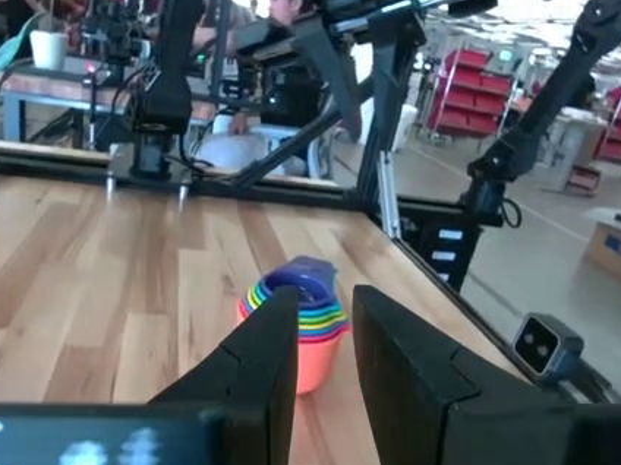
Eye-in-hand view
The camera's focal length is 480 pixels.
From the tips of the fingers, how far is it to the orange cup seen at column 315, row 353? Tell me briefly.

Roughly 23.9cm.

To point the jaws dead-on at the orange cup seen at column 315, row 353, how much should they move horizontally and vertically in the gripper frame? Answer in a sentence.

Move 0.9cm right and 14.5cm down.

